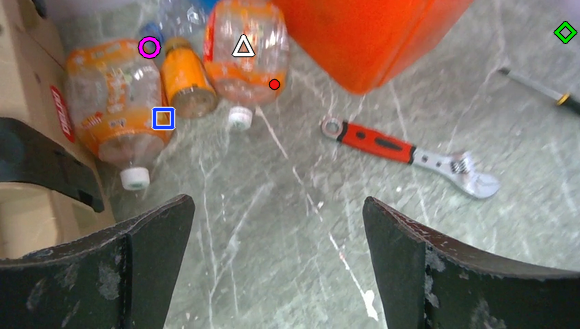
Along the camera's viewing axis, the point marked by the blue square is 37 centimeters out.
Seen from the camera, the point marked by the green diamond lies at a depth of 53 centimeters.
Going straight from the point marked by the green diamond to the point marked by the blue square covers 70 centimeters.
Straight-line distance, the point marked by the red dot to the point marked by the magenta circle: 21 centimeters.
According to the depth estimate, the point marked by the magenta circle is 45 centimeters from the camera.
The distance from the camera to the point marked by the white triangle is 42 centimeters.
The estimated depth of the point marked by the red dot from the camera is 40 centimeters.
